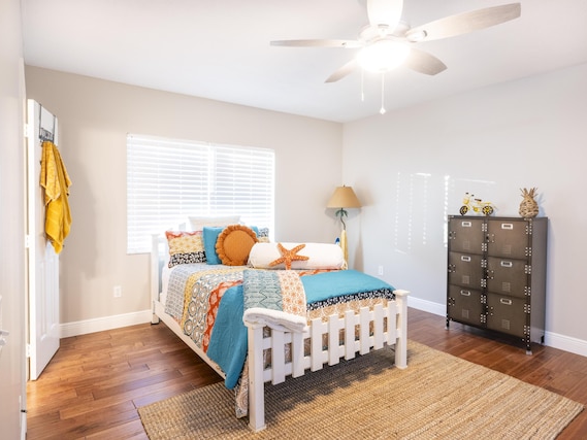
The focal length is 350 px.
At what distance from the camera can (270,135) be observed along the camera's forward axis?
4.66 meters

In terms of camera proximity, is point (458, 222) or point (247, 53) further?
point (458, 222)

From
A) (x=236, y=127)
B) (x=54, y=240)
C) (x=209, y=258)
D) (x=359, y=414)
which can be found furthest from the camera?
(x=236, y=127)

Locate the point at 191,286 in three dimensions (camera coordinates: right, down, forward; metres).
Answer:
(-0.83, 0.54, 2.82)

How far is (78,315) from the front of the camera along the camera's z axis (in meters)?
3.43

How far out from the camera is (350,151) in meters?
5.28

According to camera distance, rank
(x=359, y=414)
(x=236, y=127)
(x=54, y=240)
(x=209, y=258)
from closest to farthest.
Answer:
1. (x=359, y=414)
2. (x=54, y=240)
3. (x=209, y=258)
4. (x=236, y=127)

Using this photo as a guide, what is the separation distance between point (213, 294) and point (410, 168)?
3.10m

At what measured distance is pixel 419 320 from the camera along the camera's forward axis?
3.97 m

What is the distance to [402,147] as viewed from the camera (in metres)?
4.53

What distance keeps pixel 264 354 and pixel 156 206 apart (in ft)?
7.88

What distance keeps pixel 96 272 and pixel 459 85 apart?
4.17 m

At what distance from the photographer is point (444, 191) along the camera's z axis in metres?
4.08

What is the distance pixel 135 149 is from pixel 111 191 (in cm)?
50

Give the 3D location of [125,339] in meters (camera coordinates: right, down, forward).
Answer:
(-1.61, 1.14, 3.34)

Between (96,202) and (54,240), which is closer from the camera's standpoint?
(54,240)

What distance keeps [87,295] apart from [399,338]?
117 inches

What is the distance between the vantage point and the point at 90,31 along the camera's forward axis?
2.54 meters

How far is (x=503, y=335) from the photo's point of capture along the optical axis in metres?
3.52

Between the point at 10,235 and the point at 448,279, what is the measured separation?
145 inches

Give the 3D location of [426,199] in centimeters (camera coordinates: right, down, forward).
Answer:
(162, -25, 426)

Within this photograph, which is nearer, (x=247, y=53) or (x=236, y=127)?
(x=247, y=53)

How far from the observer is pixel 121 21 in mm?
2391
